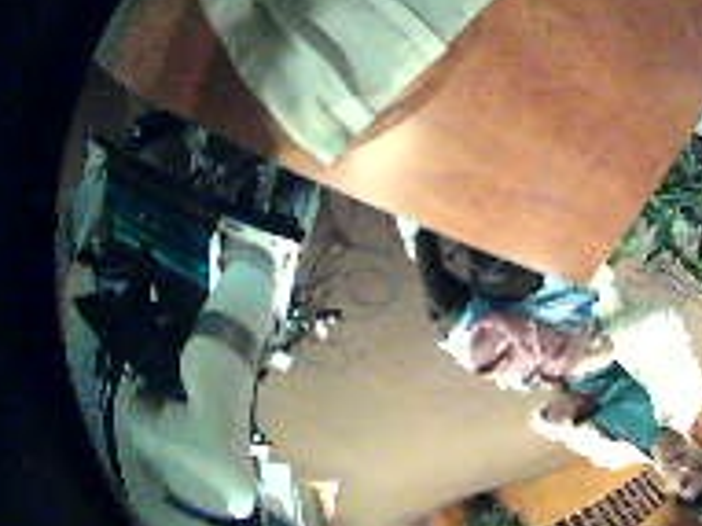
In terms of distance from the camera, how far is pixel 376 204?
0.345 m

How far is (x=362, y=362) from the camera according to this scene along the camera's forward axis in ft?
5.302

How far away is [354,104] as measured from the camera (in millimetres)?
282

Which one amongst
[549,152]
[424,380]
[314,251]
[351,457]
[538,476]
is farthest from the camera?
[538,476]

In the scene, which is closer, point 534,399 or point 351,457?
point 534,399

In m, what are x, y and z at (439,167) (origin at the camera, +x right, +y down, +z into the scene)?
(0.092, -0.111, 0.309)

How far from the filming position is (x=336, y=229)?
3.999ft

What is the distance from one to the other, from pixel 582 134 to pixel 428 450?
2.726m

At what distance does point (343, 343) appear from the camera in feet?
5.069

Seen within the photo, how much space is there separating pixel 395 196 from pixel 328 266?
3.253ft

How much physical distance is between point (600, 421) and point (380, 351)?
1163 mm

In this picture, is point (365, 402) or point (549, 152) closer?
point (549, 152)

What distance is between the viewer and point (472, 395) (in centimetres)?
179.7

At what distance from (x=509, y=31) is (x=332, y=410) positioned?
2074 millimetres

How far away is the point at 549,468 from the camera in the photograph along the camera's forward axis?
9.974 feet

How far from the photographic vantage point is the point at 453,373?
165.3 centimetres

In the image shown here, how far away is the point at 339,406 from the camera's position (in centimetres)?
186.1

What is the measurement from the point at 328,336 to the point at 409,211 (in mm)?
1273

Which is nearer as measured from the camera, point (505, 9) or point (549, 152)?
point (505, 9)

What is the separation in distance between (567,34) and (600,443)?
0.997 metres

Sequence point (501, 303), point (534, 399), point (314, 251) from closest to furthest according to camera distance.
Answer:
point (501, 303) → point (314, 251) → point (534, 399)

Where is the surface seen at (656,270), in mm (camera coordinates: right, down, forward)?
(2269, 101, 1229)

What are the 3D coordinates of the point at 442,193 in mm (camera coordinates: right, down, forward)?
(103, -84, 325)
